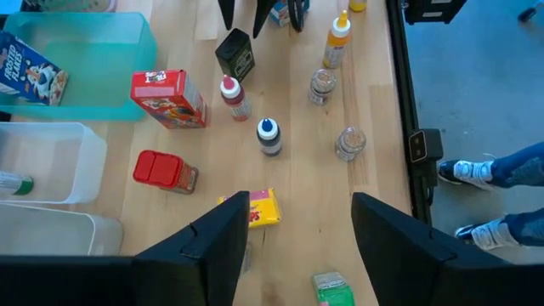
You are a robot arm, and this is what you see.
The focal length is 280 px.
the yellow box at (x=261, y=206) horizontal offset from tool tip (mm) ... left: 26
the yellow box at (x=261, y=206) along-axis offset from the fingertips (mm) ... 186
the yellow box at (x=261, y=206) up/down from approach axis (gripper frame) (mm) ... down: 111
